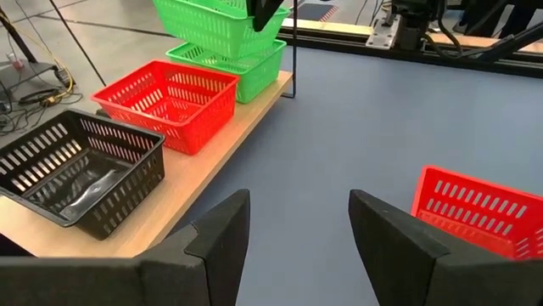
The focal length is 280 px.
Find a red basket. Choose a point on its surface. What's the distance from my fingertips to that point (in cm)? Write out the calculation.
Where the fingertips would meet: at (299, 204), depth ≈ 11.0 cm
Red basket: at (165, 100), depth ≈ 41.8 cm
Ahead = object depth − fingertip depth = 41.8 − 11.0 = 30.8 cm
Right of the fingertips ≈ -17.5 cm
Down from the fingertips ≈ -10.3 cm
Straight-line distance = √(ahead² + right² + down²) = √(30.8² + (-17.5)² + (-10.3)²) = 36.9 cm
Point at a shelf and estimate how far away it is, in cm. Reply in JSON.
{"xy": [177, 200], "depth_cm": 28.2}
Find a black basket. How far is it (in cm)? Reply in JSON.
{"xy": [81, 170], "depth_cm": 32.4}
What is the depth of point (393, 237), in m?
0.073
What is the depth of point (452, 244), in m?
0.062
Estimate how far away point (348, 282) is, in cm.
25.9
